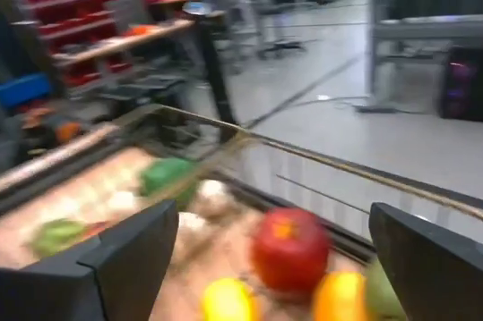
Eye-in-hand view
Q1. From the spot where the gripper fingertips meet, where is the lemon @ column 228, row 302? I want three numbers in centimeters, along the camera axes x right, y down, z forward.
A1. -2.8, 10.1, 13.3

